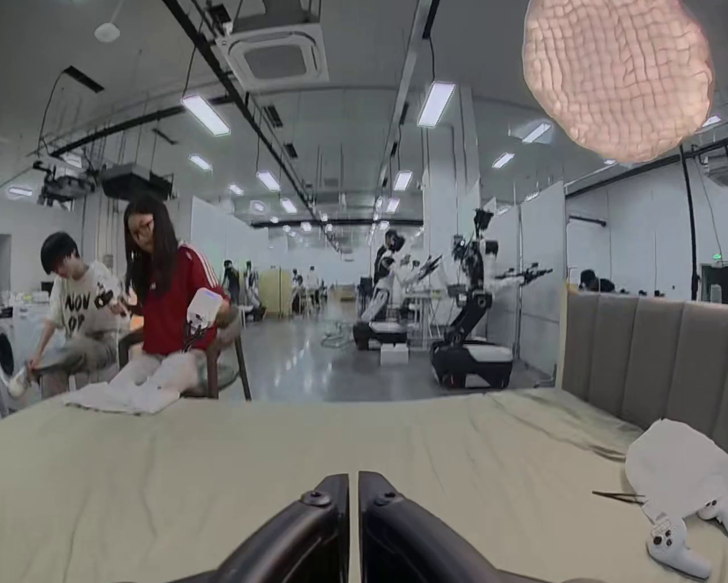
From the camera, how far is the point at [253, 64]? About 2776 mm
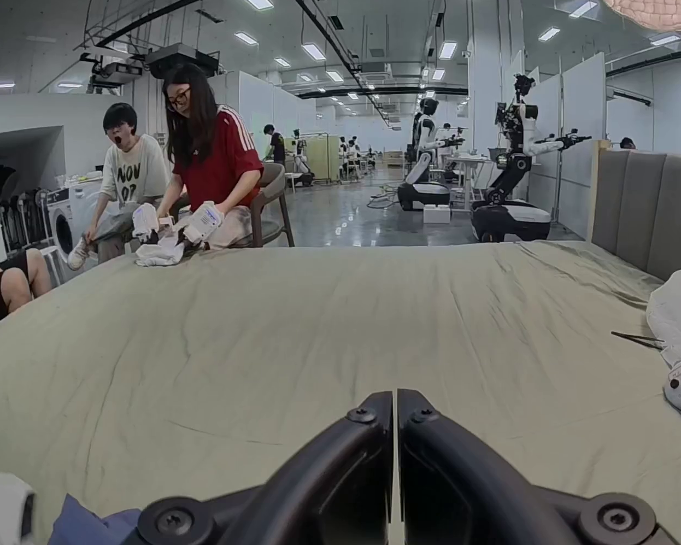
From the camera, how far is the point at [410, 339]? About 497 mm
